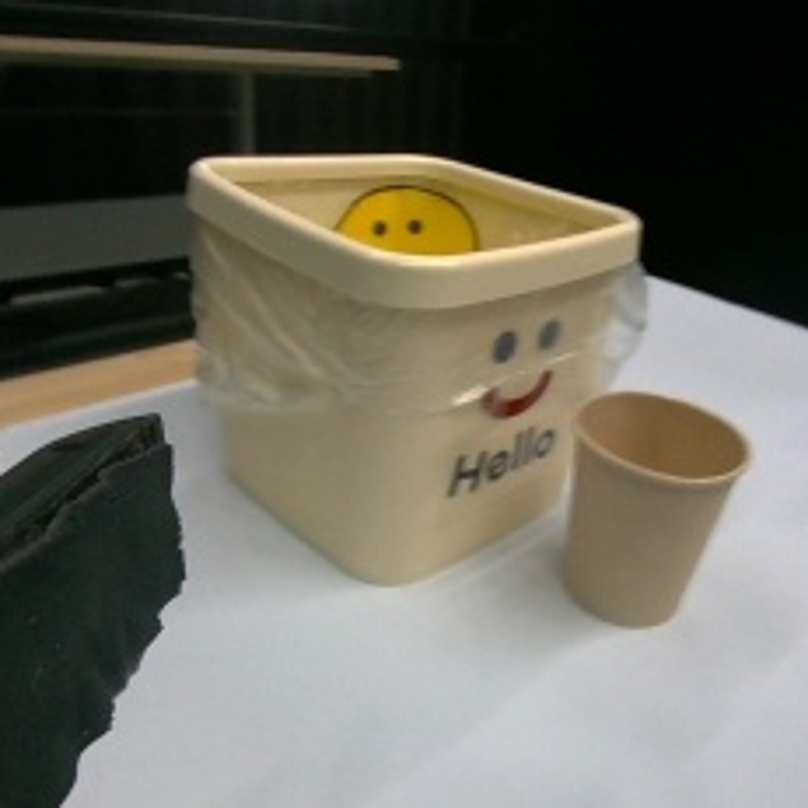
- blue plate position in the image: not in this picture
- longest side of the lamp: not visible
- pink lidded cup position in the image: pink lidded cup not visible
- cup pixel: column 648, row 505
